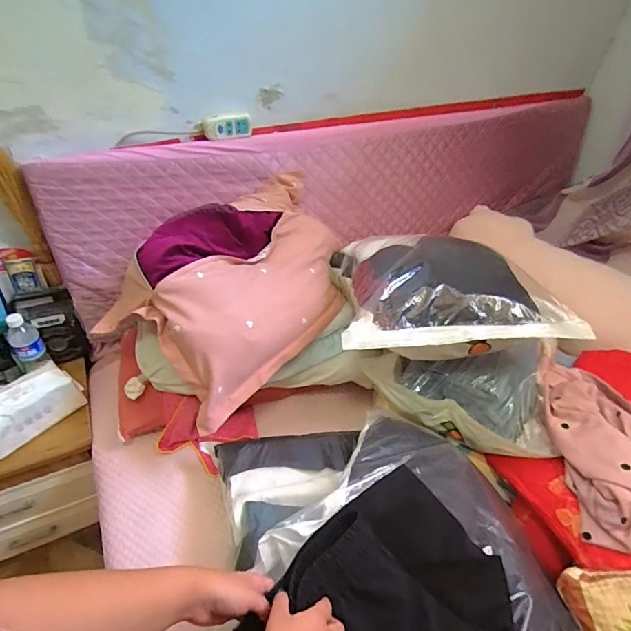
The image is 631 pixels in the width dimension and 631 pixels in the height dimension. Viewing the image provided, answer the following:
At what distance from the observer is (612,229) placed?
1204mm

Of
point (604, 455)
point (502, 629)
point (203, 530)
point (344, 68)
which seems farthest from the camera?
point (344, 68)

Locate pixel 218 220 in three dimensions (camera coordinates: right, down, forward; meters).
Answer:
(-0.215, -0.212, 0.926)

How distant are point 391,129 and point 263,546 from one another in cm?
109.2

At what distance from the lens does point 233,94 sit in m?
1.096

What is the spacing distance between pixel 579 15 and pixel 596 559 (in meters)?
1.583

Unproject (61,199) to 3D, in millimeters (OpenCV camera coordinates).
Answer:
(-573, -262, 942)

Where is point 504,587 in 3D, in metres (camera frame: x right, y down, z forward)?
(0.251, 0.362, 0.552)

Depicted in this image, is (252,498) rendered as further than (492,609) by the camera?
Yes

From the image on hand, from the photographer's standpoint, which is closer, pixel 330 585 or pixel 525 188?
pixel 330 585

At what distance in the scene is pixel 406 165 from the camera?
1.252 metres

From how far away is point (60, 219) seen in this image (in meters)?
0.959

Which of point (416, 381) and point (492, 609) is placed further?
point (416, 381)

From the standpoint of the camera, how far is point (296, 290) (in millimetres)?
920

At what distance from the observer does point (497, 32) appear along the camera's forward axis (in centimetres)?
132.7

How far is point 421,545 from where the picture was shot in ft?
1.943

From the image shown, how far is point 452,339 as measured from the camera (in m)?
0.758

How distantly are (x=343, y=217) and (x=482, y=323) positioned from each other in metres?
0.592

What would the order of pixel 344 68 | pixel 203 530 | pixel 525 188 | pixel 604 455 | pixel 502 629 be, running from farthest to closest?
pixel 525 188 → pixel 344 68 → pixel 203 530 → pixel 604 455 → pixel 502 629

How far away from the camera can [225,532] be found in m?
0.837

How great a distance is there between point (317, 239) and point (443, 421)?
0.525 metres

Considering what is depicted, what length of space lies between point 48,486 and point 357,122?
1256 mm

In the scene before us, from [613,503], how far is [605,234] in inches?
33.68
